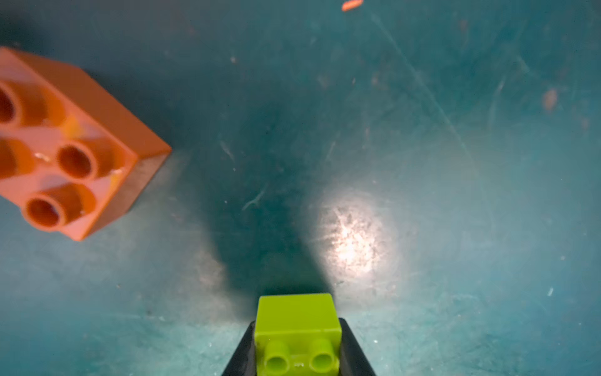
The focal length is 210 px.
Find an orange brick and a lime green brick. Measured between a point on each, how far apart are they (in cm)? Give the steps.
Orange brick: at (82, 155), depth ≈ 5.6 cm
Lime green brick: at (297, 325), depth ≈ 7.6 cm
Offset in the image plane ≈ 7.9 cm
Depth offset = 7.6 - 5.6 = 2.0 cm
Distance = √(offset in the image plane² + depth offset²) = √(7.9² + 2.0²) = 8.1 cm
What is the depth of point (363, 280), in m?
0.09
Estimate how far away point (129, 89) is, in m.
0.06
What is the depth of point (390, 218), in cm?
8.5
